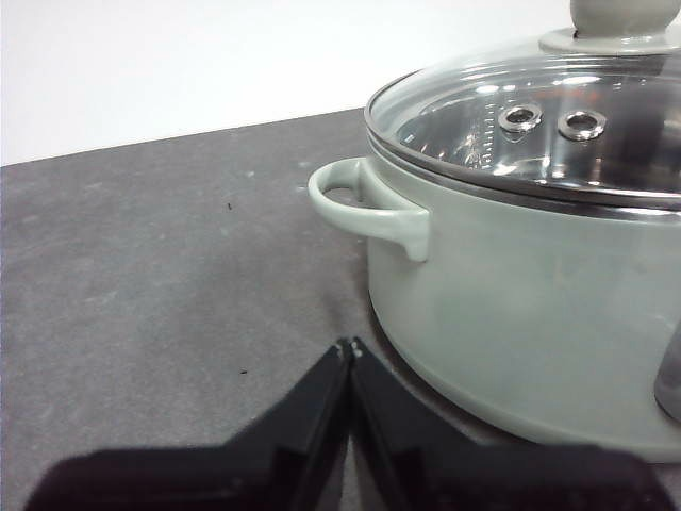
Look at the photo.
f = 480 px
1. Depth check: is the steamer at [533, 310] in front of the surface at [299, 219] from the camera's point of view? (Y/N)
Y.
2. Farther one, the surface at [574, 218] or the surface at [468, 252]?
The surface at [468, 252].
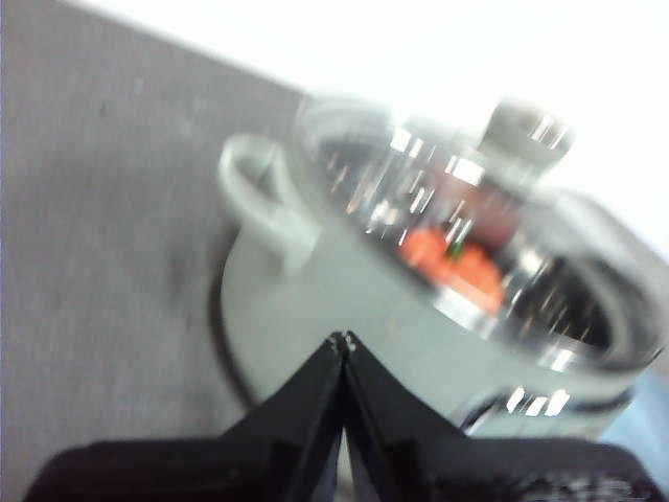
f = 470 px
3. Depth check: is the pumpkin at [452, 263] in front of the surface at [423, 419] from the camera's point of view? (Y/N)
N.
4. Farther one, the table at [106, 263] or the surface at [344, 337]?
The table at [106, 263].
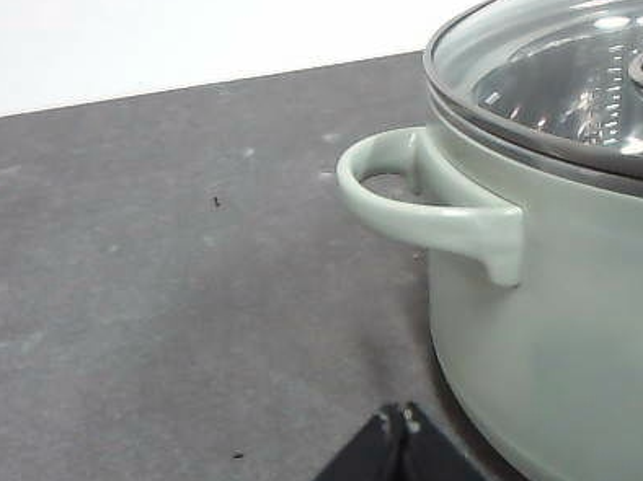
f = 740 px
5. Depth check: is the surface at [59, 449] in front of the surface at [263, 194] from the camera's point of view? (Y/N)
Y.
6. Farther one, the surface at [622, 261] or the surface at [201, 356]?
The surface at [201, 356].
